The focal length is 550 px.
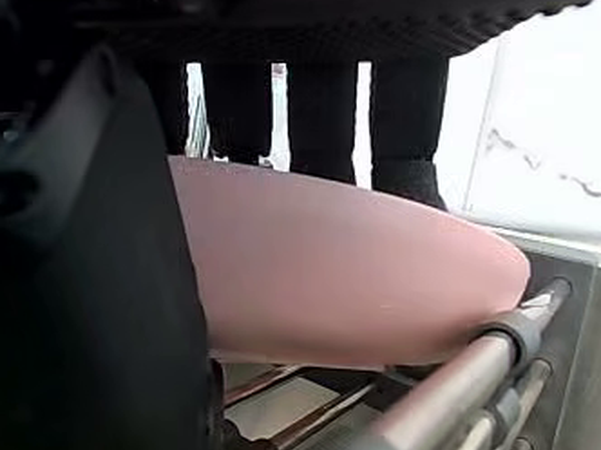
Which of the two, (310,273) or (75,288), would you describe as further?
(310,273)

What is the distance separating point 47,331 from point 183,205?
0.113 feet

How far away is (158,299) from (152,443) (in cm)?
1.7

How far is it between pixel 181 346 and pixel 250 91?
71mm

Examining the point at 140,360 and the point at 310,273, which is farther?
the point at 310,273

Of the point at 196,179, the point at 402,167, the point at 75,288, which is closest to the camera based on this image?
the point at 75,288

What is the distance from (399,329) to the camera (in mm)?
95

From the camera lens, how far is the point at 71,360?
0.172 feet

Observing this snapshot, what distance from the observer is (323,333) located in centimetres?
8.9

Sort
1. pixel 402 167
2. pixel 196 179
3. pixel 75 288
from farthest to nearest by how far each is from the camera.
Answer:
pixel 402 167 → pixel 196 179 → pixel 75 288

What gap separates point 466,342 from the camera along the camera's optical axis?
10.4cm

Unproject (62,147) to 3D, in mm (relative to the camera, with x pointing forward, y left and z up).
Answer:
(49, 21, 7)

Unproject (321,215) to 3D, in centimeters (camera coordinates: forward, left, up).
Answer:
(8.9, -0.3, 0.1)

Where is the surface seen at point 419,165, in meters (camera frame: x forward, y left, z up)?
(0.139, -0.030, 0.015)

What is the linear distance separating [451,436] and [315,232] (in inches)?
1.39

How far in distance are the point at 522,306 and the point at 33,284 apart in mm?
99

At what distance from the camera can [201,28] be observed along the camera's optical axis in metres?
0.061

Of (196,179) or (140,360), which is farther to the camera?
(196,179)

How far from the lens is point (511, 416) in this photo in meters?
0.112

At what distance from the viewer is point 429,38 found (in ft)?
0.247

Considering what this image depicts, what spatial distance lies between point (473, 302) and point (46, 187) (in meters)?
0.079

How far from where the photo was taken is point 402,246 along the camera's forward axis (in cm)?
9.4

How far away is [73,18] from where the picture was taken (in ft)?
0.177
